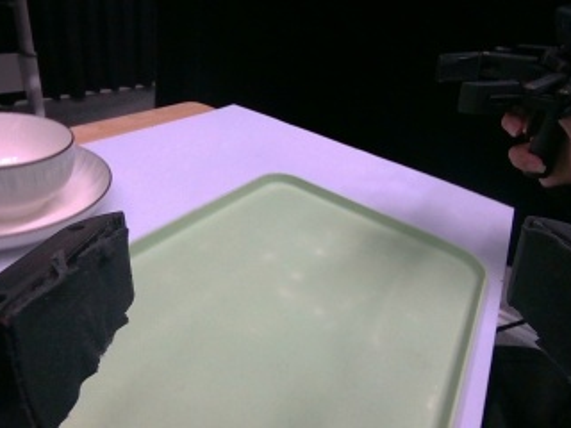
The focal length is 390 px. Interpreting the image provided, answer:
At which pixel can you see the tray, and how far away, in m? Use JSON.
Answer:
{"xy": [307, 295], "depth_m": 0.321}

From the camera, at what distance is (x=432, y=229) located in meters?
0.46

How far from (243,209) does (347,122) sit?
0.89 m

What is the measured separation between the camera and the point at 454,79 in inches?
14.92

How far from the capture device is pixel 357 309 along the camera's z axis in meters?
0.32

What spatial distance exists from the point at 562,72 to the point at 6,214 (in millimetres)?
471

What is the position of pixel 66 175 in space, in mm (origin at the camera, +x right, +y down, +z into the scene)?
(-190, -33, 334)

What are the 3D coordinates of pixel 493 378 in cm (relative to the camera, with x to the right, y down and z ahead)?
(15.6, 12.4, 28.9)

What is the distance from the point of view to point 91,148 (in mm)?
480

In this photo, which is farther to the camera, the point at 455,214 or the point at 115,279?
the point at 455,214

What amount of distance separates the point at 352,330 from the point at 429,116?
86.9cm

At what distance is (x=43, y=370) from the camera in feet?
0.20

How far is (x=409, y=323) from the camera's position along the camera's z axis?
31.3cm

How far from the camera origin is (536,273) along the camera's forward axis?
3.21 inches

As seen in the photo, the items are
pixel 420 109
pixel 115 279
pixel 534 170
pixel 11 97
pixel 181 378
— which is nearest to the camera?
pixel 115 279

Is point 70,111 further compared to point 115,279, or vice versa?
point 70,111

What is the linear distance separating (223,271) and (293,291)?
0.199 ft

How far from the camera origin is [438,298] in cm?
34.5
